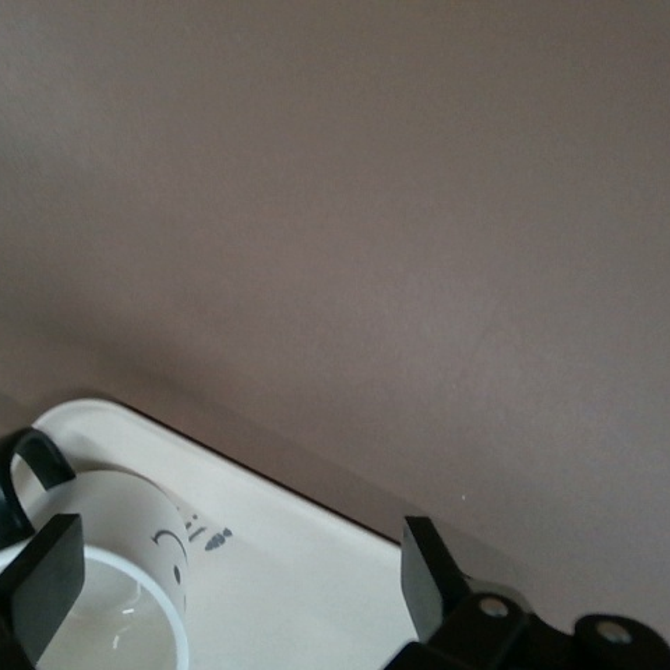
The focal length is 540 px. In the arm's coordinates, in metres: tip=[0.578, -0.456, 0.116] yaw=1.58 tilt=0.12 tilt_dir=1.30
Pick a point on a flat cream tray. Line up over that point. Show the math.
Flat cream tray: pixel (286, 538)
Where the gripper would land: (231, 433)
Offset right in the image ≈ 0.027 m
Offset up in the image ≈ -0.059 m
Image right, in the arm's axes = (cos(yaw), sin(yaw)) = (cos(1.58), sin(1.58)) = (-0.009, 1.000)
Image up, in the arm's axes = (-sin(yaw), cos(yaw)) = (-1.000, -0.009)
Move = offset right · image right + offset up · image up = 0.027 · (-0.009, 1.000) + (-0.059) · (-1.000, -0.009) = (0.059, 0.028) m
Goal = tip + move = (0.578, -0.456) + (0.059, 0.028) = (0.637, -0.428) m
Distance to move = √(0.059² + 0.028²) = 0.065 m
Lined up already (within 0.02 m)? 0.065 ≥ 0.02, so no
